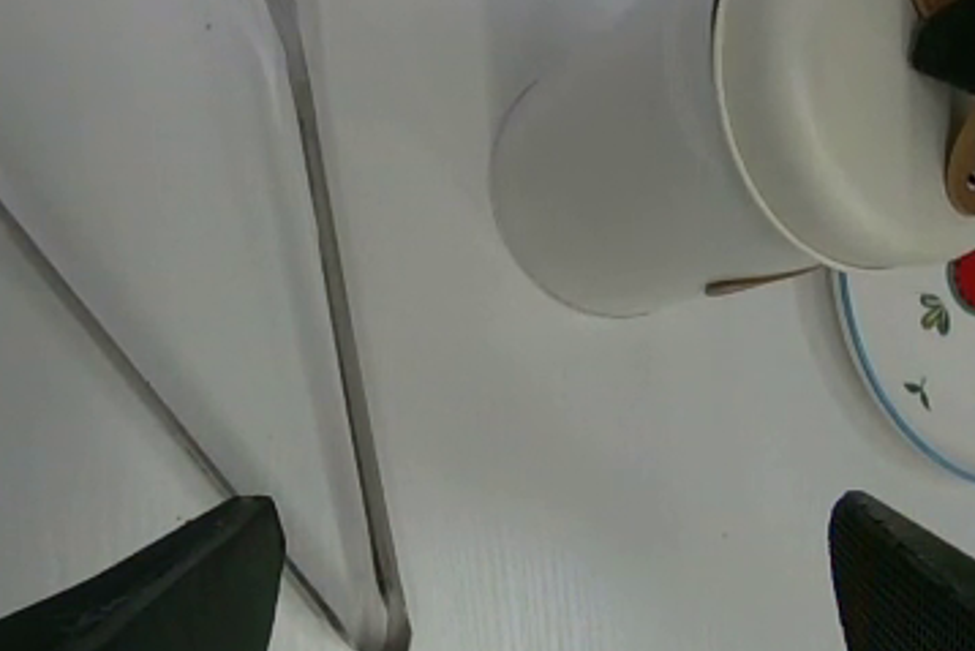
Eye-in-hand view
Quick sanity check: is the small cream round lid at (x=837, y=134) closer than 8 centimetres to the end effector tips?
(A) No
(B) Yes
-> (A) No
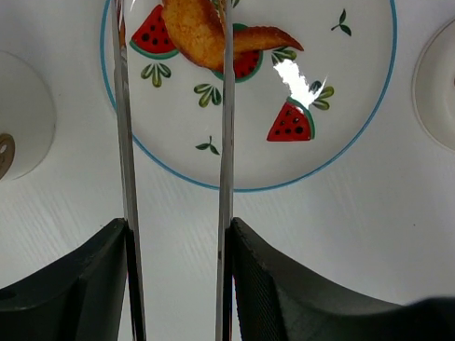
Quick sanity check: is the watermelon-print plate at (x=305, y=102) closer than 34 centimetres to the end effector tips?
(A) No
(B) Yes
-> (B) Yes
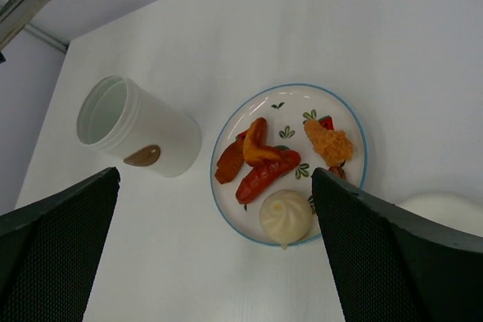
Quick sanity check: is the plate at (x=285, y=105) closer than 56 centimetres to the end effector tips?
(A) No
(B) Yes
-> (B) Yes
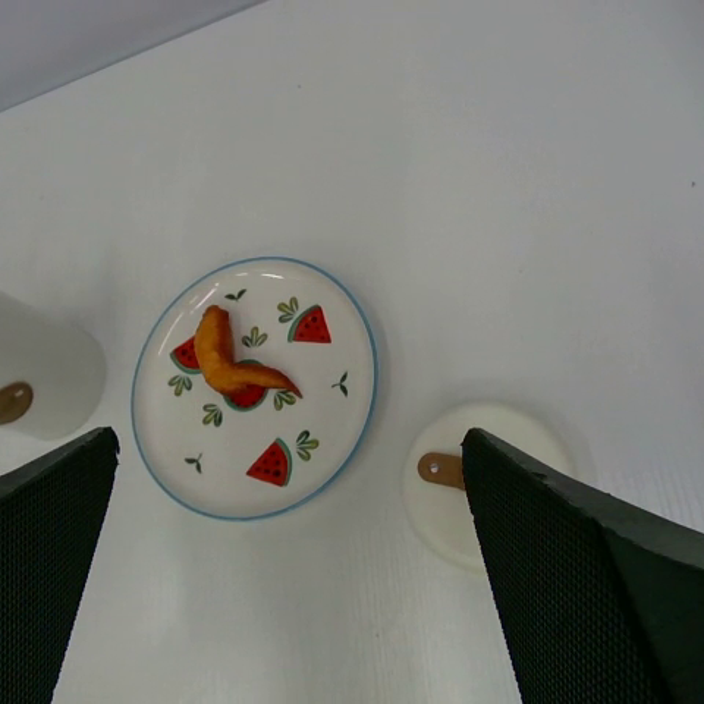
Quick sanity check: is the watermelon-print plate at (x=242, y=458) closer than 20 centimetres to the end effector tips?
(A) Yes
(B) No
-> (B) No
